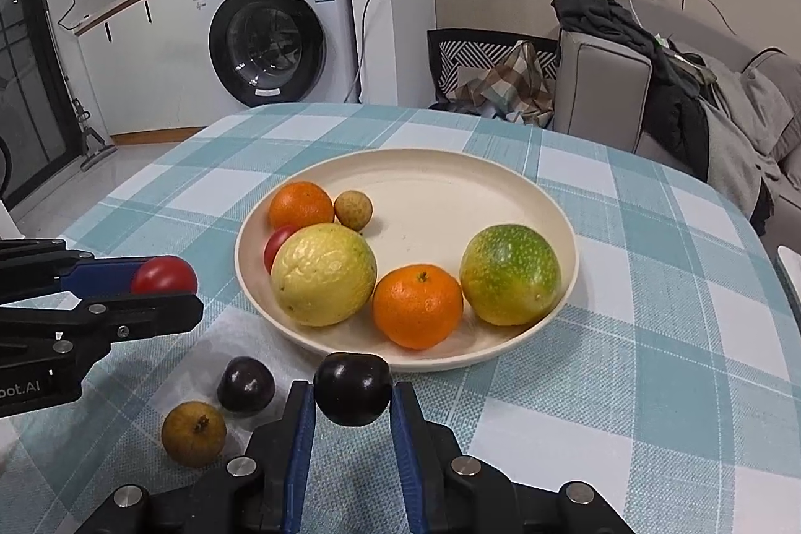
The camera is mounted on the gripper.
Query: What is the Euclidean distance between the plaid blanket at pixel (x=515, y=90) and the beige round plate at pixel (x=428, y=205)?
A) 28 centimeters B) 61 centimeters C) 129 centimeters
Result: C)
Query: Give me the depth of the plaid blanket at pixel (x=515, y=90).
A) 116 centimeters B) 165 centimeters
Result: A)
